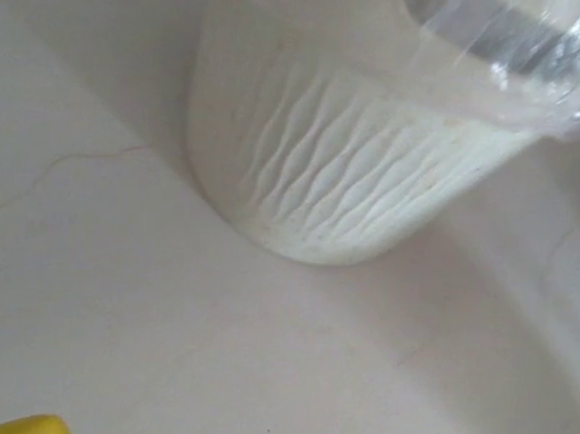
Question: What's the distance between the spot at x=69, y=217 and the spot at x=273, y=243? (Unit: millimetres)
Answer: 142 mm.

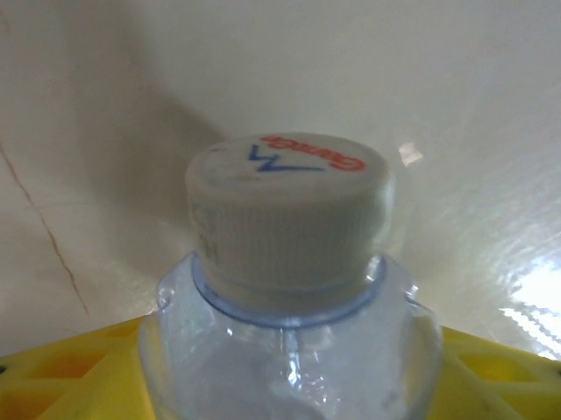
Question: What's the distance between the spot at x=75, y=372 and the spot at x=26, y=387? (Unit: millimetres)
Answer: 13 mm.

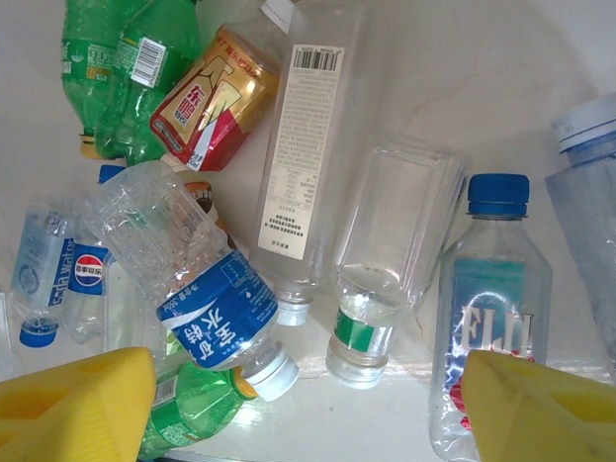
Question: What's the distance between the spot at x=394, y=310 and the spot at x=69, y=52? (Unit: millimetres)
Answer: 320 mm.

